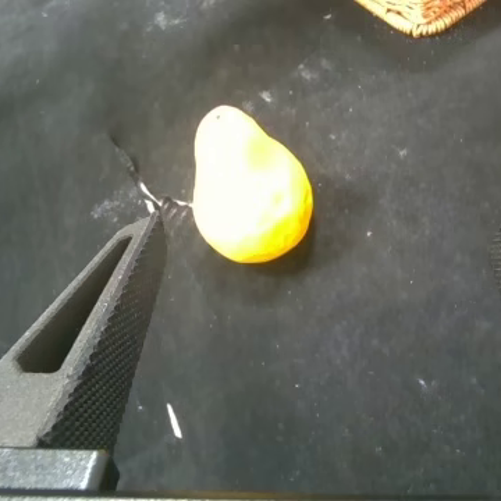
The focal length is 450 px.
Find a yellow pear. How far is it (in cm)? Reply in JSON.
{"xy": [252, 194], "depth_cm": 23.6}
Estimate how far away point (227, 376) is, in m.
0.251
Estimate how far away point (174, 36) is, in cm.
41.3
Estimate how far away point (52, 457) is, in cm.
6.6
